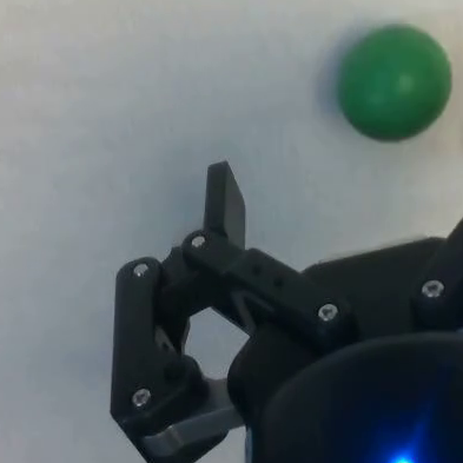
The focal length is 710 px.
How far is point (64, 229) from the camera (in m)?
0.360
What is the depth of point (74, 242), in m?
0.364
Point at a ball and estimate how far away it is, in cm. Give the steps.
Location: (394, 80)
Endpoints: (393, 25), (393, 140)
Size in the image = 140 − 25 = 115 px
Actual size ≈ 4.3 cm
Distance from the camera = focal length × actual size / size in the image = 710 × 4.3 / 115 = 26.5 cm
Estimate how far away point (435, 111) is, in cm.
27.1
